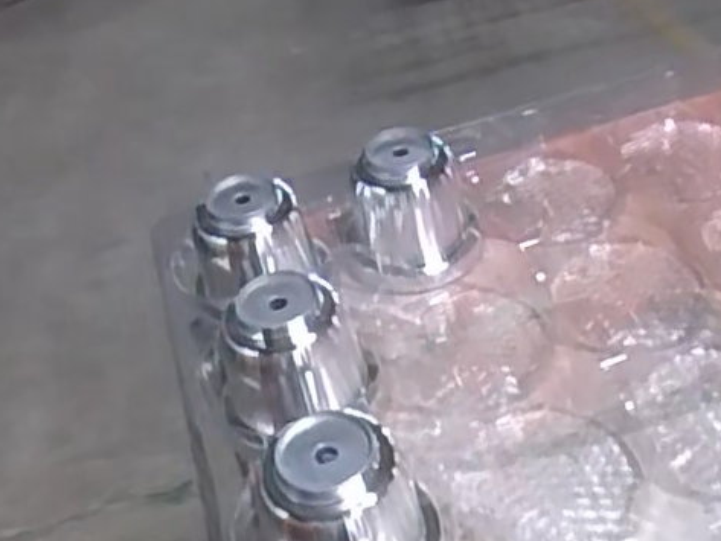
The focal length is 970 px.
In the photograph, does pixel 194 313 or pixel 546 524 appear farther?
pixel 194 313

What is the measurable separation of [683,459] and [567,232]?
0.191m

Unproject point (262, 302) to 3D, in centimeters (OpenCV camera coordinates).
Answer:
(-5.3, 1.7, 53.1)

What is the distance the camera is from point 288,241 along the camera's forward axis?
63.3 centimetres

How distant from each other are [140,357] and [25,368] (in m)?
0.243

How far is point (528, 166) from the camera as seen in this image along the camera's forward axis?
0.711 meters

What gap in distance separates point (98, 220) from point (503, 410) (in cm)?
162.5

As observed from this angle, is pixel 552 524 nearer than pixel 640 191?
Yes

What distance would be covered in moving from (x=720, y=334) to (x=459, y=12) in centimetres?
198.5

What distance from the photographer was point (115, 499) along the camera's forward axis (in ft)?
4.715

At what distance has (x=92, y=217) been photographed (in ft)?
6.757

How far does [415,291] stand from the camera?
63.3 cm

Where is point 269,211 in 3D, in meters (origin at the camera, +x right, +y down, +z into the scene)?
(-0.056, -0.037, 0.596)

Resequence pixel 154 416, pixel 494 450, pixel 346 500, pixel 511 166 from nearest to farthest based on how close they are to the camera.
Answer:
1. pixel 346 500
2. pixel 494 450
3. pixel 511 166
4. pixel 154 416

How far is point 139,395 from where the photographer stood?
1.612 metres

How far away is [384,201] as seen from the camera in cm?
61.7

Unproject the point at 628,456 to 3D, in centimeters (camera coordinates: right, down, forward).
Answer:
(14.2, 9.8, 51.6)

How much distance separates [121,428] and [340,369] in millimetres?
1137

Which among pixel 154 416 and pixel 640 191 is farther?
pixel 154 416

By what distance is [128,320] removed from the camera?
1.723 metres

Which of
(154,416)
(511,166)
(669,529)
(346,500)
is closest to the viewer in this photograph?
(346,500)

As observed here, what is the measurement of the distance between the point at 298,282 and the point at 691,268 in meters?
0.260

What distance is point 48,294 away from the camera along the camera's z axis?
1.835 meters
